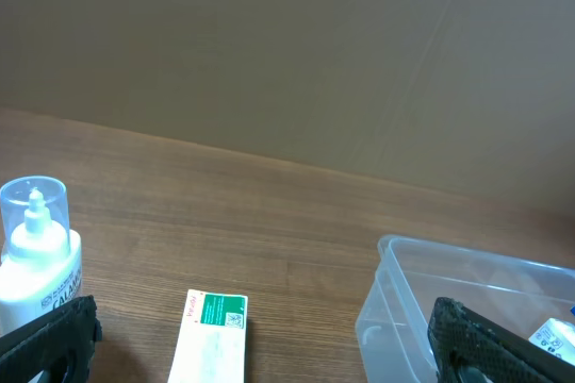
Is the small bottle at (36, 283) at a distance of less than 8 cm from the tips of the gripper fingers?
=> no
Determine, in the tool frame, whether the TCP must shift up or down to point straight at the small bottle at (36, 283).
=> down
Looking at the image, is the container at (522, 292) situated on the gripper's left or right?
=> right
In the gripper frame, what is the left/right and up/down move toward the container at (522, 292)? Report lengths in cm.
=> right by 23.8 cm and down by 15.1 cm
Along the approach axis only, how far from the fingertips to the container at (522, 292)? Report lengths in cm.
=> 17.5 cm
